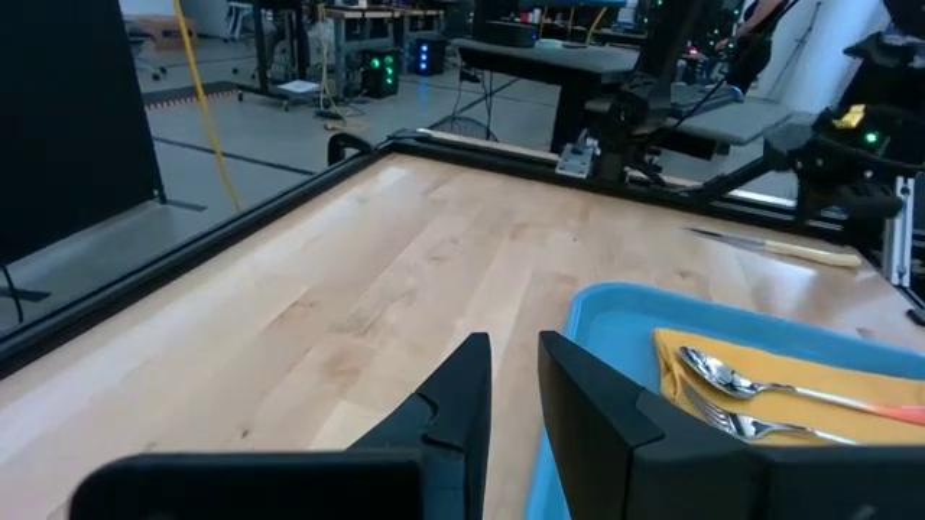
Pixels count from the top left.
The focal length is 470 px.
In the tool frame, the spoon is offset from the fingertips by 18.5 centimeters to the right, 14.9 centimeters down and 22.5 centimeters forward.
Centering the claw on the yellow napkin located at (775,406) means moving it 22.5 centimeters to the right and 16.7 centimeters down.
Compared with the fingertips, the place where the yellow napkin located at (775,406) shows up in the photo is lower.
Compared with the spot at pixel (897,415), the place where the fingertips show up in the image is higher.
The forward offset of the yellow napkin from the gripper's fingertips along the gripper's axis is 20.1 centimeters.
